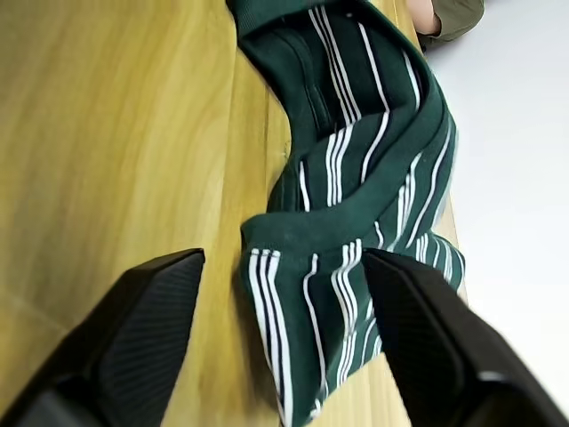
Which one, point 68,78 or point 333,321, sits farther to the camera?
point 333,321

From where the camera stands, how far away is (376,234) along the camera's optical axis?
0.142 metres

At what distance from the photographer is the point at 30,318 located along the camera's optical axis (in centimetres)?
6.4

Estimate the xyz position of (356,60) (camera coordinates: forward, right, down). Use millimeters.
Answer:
(155, 41, -98)

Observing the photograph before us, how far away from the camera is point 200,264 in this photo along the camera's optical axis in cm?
9.6

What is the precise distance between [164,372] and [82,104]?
3.20 inches

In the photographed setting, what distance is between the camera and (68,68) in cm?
7.8

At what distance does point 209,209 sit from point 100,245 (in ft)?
0.140

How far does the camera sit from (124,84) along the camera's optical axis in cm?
9.3

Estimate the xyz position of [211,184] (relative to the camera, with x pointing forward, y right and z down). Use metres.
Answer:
(0.116, -0.032, -0.020)

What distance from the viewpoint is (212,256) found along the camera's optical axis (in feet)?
0.359

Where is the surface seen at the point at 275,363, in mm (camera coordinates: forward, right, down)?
(109, -4, 53)

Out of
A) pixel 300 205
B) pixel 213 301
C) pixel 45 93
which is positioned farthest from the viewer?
pixel 300 205

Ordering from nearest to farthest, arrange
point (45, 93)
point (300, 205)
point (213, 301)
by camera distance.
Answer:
point (45, 93), point (213, 301), point (300, 205)

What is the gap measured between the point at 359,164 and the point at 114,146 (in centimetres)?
11.2

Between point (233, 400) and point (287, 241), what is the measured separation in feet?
0.216

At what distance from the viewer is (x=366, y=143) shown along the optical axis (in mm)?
146

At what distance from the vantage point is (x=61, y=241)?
72mm

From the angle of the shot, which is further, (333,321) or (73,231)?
(333,321)

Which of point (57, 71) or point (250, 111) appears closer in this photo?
point (57, 71)

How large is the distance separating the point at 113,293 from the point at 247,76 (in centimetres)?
12.8

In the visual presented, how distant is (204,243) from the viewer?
108mm
